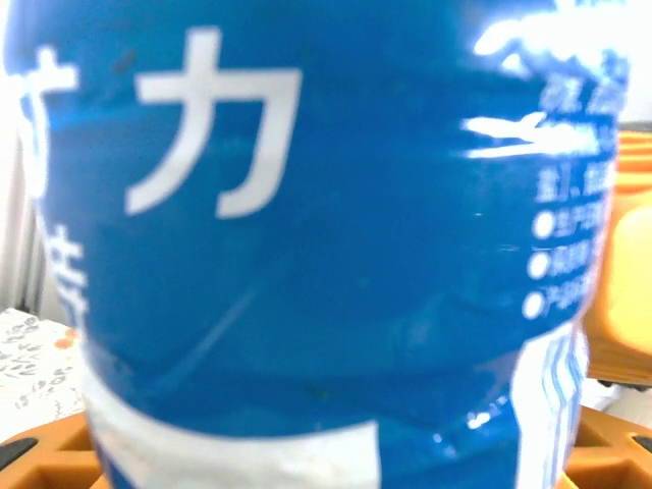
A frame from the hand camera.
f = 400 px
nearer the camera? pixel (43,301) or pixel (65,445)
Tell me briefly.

Looking at pixel (43,301) and pixel (65,445), the camera sits closer to pixel (65,445).

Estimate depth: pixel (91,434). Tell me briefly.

Pixel (91,434) is at a depth of 6.5 cm.

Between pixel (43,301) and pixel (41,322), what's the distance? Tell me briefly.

A straight line from pixel (43,301) to pixel (41,322) would be 8.4 cm long.

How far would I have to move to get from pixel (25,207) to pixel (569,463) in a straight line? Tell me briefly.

The straight-line distance between pixel (25,207) and pixel (569,463) is 86.9 cm.

